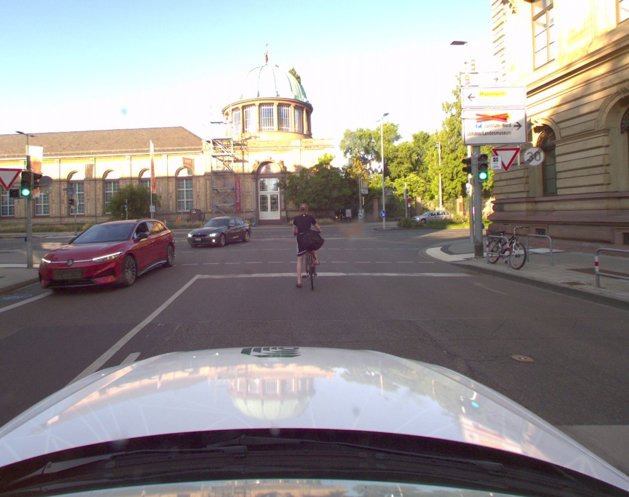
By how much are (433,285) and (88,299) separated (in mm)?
7023

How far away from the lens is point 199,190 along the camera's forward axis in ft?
144

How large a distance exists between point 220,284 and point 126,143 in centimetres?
4657

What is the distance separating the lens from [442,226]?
2872 centimetres

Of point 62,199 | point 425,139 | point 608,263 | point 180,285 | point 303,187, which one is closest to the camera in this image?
point 180,285

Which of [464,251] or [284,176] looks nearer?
[464,251]

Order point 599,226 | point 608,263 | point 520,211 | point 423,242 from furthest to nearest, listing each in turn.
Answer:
point 423,242
point 520,211
point 599,226
point 608,263

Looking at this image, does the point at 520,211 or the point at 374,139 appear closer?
the point at 520,211

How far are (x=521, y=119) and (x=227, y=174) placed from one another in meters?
36.4

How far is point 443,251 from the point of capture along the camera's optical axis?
14.5m

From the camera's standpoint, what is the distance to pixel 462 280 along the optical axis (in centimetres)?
867

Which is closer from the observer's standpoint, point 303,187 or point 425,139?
point 303,187

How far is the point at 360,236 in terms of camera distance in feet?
75.2

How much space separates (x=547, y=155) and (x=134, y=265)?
14.8m

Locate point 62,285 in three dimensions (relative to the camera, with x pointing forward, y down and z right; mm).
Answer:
(7027, 799, -5404)

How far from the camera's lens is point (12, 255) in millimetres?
14035

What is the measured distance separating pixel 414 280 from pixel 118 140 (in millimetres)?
50118

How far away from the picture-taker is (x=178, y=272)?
956 cm

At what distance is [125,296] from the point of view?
22.3 feet

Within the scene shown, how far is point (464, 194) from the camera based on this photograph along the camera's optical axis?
162 feet

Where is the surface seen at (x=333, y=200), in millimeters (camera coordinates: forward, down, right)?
(41868, -5602, 1959)

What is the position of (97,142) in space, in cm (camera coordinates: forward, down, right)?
(4516, -1461, -3073)

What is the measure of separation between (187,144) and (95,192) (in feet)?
44.6
